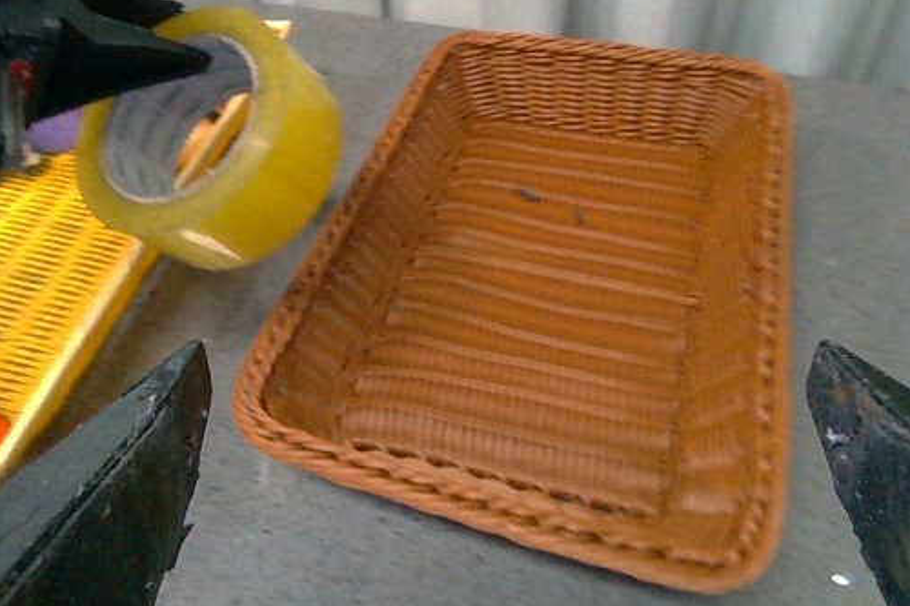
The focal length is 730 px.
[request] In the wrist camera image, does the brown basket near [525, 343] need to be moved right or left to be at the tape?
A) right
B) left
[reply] B)
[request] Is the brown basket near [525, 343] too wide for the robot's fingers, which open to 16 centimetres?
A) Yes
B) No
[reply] A)
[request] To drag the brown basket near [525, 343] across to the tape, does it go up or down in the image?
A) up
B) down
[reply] A)
